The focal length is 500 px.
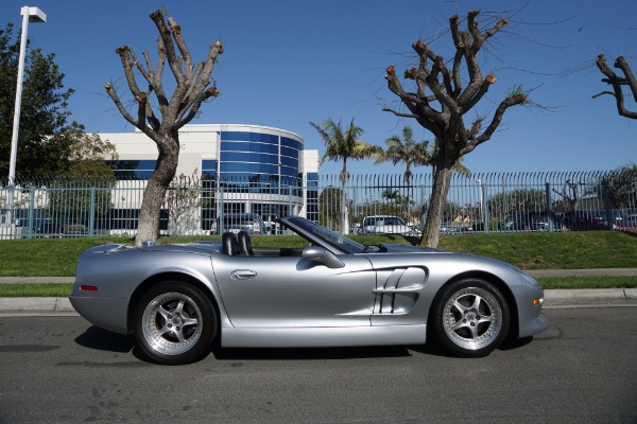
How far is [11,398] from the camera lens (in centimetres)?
359

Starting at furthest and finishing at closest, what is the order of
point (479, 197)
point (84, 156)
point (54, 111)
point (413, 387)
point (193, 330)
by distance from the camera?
point (84, 156) > point (54, 111) > point (479, 197) > point (193, 330) > point (413, 387)

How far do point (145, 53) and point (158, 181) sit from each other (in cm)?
397

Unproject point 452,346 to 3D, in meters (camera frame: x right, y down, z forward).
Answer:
(1.19, 1.19, 4.39)

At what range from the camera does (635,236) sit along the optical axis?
14.9 m

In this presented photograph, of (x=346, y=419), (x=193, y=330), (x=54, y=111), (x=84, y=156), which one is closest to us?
(x=346, y=419)

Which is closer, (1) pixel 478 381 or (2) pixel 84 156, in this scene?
(1) pixel 478 381

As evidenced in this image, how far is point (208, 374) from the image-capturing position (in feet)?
13.6

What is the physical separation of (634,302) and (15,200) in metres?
17.3

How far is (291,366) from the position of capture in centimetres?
436

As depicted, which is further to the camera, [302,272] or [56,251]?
[56,251]

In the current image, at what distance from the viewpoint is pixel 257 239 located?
14672 millimetres

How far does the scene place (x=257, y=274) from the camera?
4.30m

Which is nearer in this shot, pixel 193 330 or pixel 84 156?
pixel 193 330

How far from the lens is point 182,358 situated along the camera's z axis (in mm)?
4348

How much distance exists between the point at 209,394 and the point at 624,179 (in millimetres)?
17231

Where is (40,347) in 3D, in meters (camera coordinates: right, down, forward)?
(-2.87, 1.40, 5.16)

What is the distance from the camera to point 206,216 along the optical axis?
16500 millimetres

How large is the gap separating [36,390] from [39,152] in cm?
2250

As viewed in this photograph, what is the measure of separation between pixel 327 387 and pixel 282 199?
1322 cm

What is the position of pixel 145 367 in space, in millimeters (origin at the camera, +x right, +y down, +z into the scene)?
(-1518, 1369, 4383)

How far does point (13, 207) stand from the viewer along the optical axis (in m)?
16.3

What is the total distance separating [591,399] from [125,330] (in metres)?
3.76
